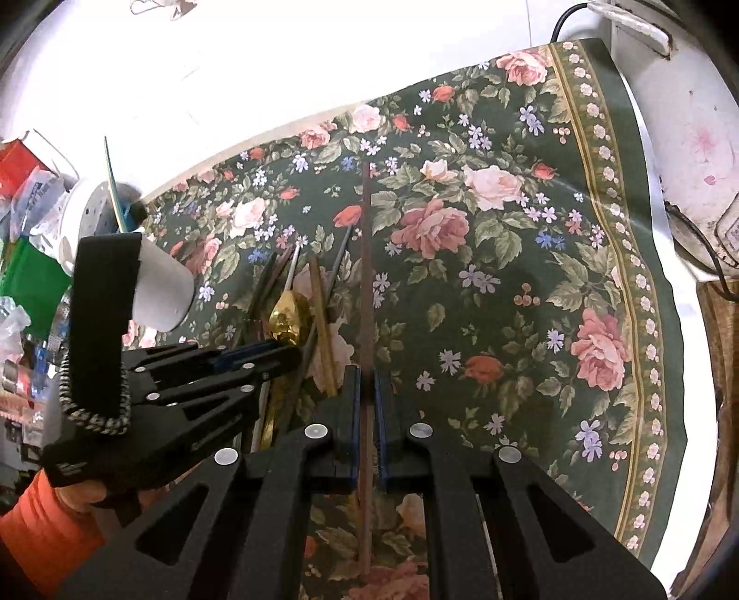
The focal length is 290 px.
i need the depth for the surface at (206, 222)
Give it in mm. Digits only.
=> 334
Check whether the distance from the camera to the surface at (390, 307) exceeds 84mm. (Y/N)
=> Y
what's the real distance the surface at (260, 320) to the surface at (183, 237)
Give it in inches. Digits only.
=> 8.9
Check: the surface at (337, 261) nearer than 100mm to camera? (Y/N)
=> N
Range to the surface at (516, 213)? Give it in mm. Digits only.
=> 201
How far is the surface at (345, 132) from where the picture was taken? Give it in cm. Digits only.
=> 30.0
